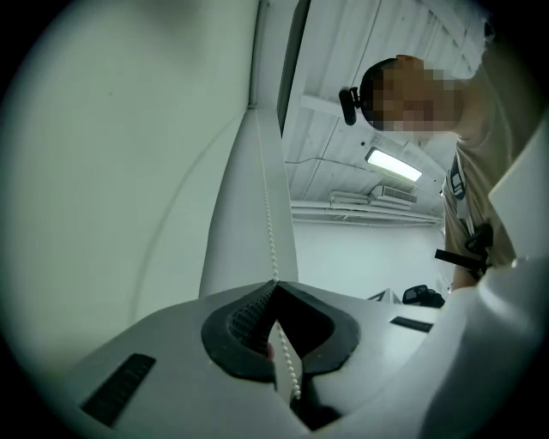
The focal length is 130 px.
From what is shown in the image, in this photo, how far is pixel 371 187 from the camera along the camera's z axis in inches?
77.10

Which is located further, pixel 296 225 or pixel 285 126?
pixel 296 225

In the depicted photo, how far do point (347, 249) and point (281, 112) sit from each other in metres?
2.207

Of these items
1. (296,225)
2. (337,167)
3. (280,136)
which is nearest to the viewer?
(280,136)

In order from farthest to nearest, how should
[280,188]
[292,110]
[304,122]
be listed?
[304,122], [292,110], [280,188]

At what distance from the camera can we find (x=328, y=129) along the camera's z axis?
123.8cm

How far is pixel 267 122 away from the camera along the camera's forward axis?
0.664m

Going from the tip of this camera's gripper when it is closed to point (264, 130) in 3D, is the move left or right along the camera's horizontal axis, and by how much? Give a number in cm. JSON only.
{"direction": "left", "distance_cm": 6.3}

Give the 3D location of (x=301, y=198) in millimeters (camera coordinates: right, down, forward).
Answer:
(465, -360, 2255)

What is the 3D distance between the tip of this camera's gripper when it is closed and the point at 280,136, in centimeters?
64.6

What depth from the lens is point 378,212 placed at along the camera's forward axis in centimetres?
208.7

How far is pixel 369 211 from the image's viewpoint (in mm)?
2043

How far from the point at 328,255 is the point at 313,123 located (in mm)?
1875

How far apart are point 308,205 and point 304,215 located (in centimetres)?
33.8

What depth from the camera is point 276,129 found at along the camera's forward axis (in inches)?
24.09

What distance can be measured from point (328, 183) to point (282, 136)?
1138mm

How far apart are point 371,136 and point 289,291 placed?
6.435 feet

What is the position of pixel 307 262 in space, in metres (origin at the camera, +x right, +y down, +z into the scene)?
(0.492, 0.678, 1.892)

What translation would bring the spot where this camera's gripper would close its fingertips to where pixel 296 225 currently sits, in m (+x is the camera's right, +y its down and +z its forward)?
(0.343, 0.068, 2.031)

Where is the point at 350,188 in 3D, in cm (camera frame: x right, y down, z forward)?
(128.3, -52.3, 200.5)

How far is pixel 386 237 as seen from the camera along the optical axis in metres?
2.247

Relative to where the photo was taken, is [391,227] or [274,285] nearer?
[274,285]

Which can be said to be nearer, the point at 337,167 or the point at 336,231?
the point at 337,167

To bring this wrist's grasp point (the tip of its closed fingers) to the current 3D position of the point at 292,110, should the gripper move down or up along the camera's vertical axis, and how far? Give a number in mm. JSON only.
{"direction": "up", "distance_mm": 1017}

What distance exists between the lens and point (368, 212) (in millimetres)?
2082

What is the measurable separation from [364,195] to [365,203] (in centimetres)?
18.7

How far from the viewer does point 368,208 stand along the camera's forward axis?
2.009 meters
